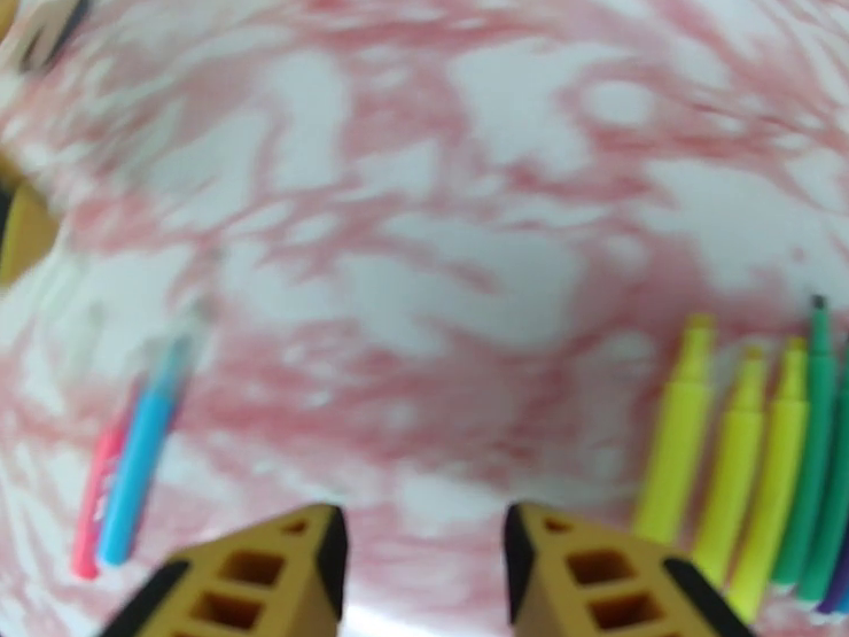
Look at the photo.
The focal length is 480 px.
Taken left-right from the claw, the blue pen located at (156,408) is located eleven centimetres to the left.
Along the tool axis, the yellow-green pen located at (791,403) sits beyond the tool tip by four centimetres.
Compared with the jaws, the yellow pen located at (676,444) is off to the right.
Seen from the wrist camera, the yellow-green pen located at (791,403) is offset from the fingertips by thirteen centimetres to the right.
